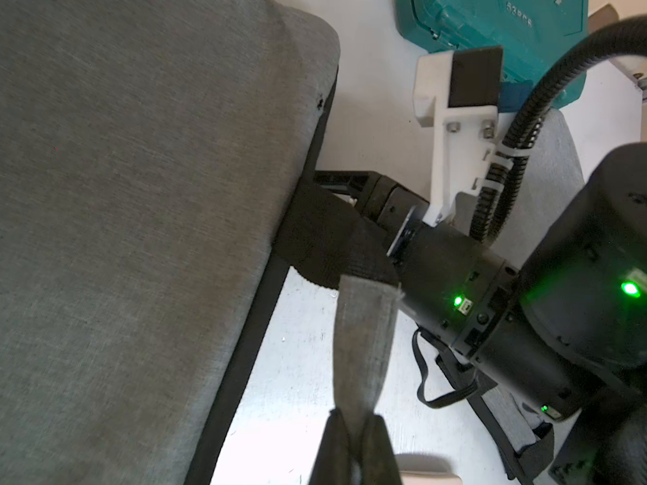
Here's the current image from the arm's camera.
**Question:** How far off is point [52, 124] from whoever took this picture? In mm, please. Reply in plain English.
**Answer:** Relative to the camera, point [52, 124] sits at a depth of 157 mm.

**Question:** How big is the depth gap between point [539, 50] and point [87, 298]? In mm, please. Reply in plain English.
**Answer:** Compared with point [87, 298], point [539, 50] is farther from the lens by 155 mm.

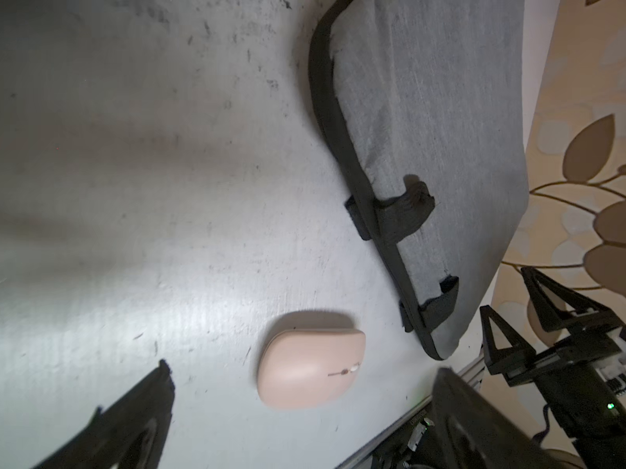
**Question:** How far off is point [99, 289] from whoever took this picture? In mm, please. Reply in plain English.
**Answer:** Relative to the camera, point [99, 289] sits at a depth of 121 mm.

**Question:** How big is the depth gap between point [461, 226] and point [65, 303]? In mm, please. Reply in plain English.
**Answer:** Compared with point [65, 303], point [461, 226] is farther from the lens by 169 mm.

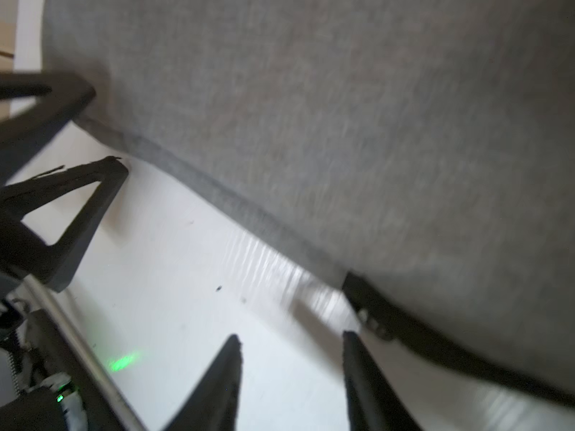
**Question:** How far off is point [99, 155] from whoever took this picture? In mm, please. Reply in plain English.
**Answer:** Relative to the camera, point [99, 155] sits at a depth of 178 mm.

